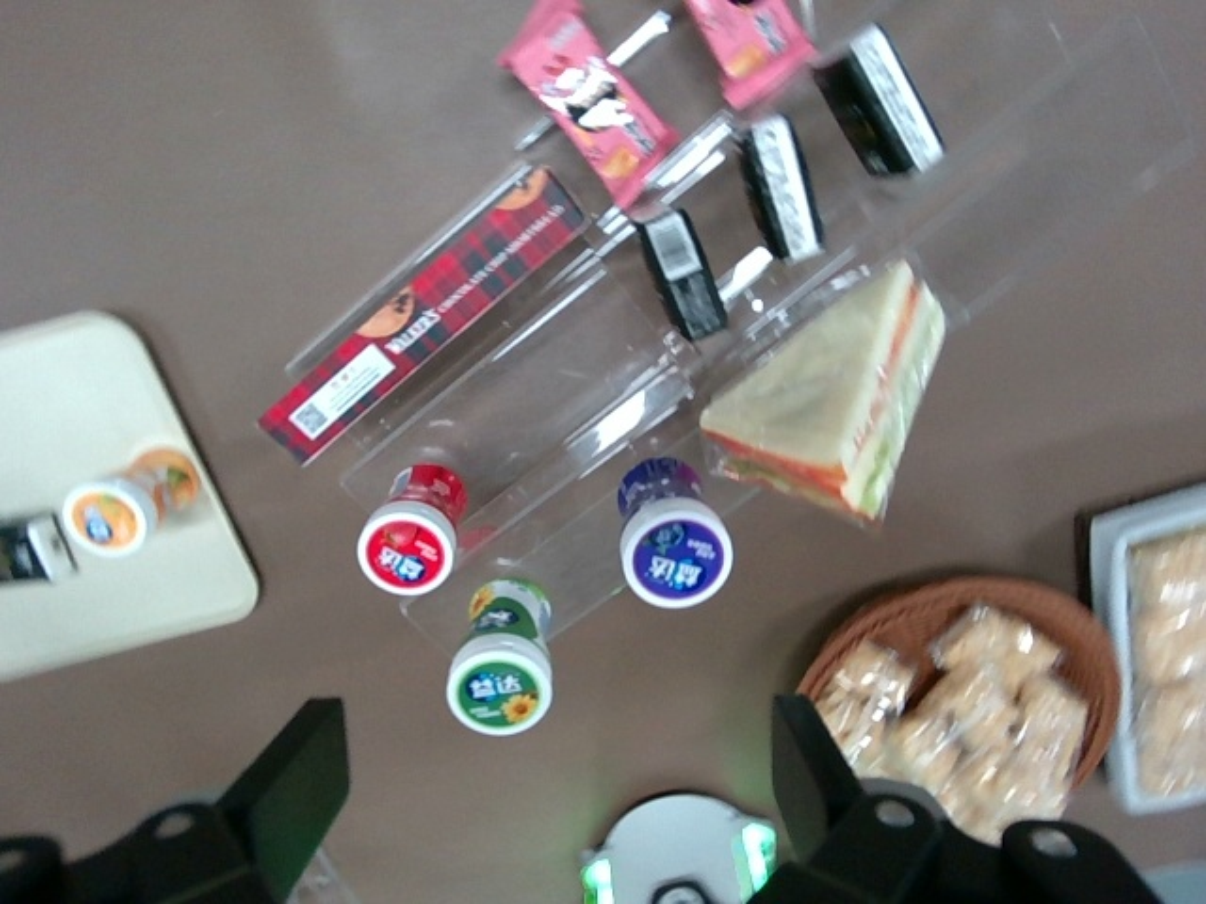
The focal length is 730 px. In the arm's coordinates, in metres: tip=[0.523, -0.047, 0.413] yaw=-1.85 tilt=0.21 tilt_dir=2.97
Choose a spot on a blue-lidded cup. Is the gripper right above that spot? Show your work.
Blue-lidded cup: pixel (673, 547)
Going straight down, the gripper lands at: (586, 339)
Gap right in the picture ≈ 0.044 m
Gap up in the picture ≈ -0.061 m
Picture right, in the arm's axes = (cos(yaw), sin(yaw)) = (cos(-1.85), sin(-1.85)) = (-0.276, -0.961)
Picture up, in the arm's axes = (-sin(yaw), cos(yaw)) = (0.961, -0.276)
Move = gap right × picture right + gap up × picture up = 0.044 × (-0.276, -0.961) + (-0.061) × (0.961, -0.276) = (-0.071, -0.025) m
Goal = tip + move = (0.523, -0.047) + (-0.071, -0.025) = (0.452, -0.072) m
Length of the move = √((-0.071)² + (-0.025)²) = 0.075 m
Lined up (within 0.02 m)? 0.075 ≥ 0.02, so no
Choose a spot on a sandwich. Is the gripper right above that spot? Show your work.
Sandwich: pixel (830, 400)
Going straight down, the gripper lands at: (586, 339)
Gap right in the picture ≈ 0.118 m
Gap up in the picture ≈ 0.009 m, after correcting for the viewing angle (in raw pixels, the point is below the landing spot)
Picture right, in the arm's axes = (cos(yaw), sin(yaw)) = (cos(-1.85), sin(-1.85)) = (-0.276, -0.961)
Picture up, in the arm's axes = (-sin(yaw), cos(yaw)) = (0.961, -0.276)
Move = gap right × picture right + gap up × picture up = 0.118 × (-0.276, -0.961) + 0.009 × (0.961, -0.276) = (-0.024, -0.116) m
Goal = tip + move = (0.523, -0.047) + (-0.024, -0.116) = (0.499, -0.163) m
Length of the move = √((-0.024)² + (-0.116)²) = 0.118 m
Lined up (within 0.02 m)? 0.118 ≥ 0.02, so no
